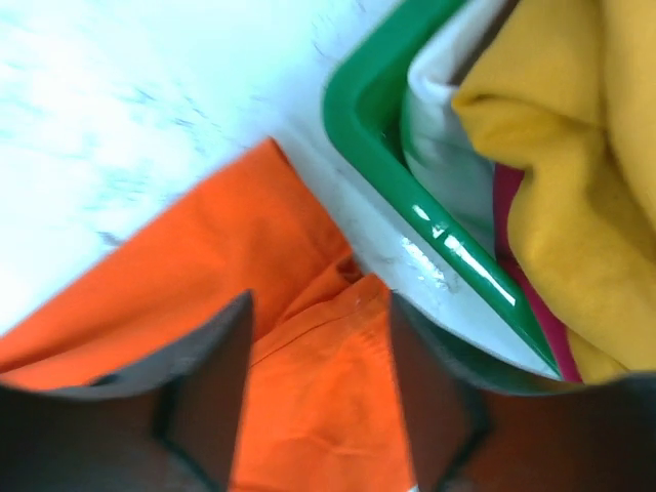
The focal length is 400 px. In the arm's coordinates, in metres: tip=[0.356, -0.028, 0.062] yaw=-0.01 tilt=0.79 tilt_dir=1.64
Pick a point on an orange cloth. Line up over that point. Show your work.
Orange cloth: at (322, 422)
Going straight down, the gripper lands at: (329, 283)
Error right in the image ≈ -0.004 m
Error up in the image ≈ -0.068 m
Image right, in the arm's axes = (cos(yaw), sin(yaw)) = (cos(-0.01), sin(-0.01)) = (1.000, -0.010)
Image up, in the arm's axes = (-sin(yaw), cos(yaw)) = (0.010, 1.000)
Move = error right · image right + error up · image up = -0.004 · (1.000, -0.010) + (-0.068) · (0.010, 1.000) = (-0.005, -0.068) m
New position = tip + move = (0.356, -0.028) + (-0.005, -0.068) = (0.351, -0.096) m
Length of the move = √((-0.005)² + (-0.068)²) = 0.068 m
Lined up to begin with (within 0.02 m)? 0.068 ≥ 0.02, so no
